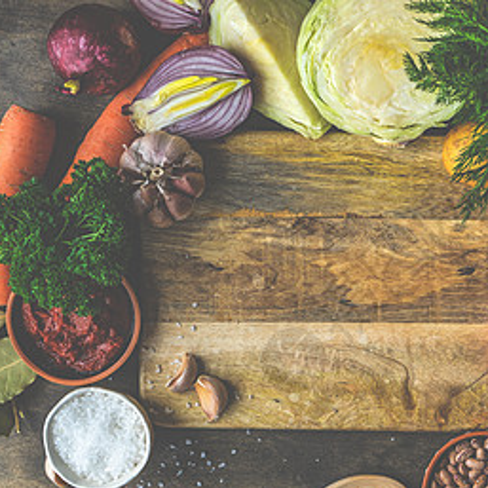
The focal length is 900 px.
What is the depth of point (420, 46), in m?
0.547
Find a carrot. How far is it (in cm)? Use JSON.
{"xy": [6, 177], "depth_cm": 61.2}
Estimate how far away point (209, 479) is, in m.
0.633
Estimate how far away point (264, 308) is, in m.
0.606
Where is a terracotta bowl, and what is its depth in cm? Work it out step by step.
Location: (69, 376)
Edge pixels: (14, 346), (137, 340)
Span in the image = sqrt((137 - 14)^2 + (346 - 340)^2) = 123 px
Physical span: about 8.1 cm
Distance from the camera = focal length * physical span / span in the image = 900 * 8.1 / 123 = 59.3 cm
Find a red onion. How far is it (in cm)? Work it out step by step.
Location: (194, 95)
Edge pixels: (126, 112), (247, 80)
Span in the image = sqrt((247 - 126)^2 + (112 - 80)^2) = 125 px
Physical span: about 8.1 cm
Distance from the camera = focal length * physical span / span in the image = 900 * 8.1 / 125 = 58.3 cm
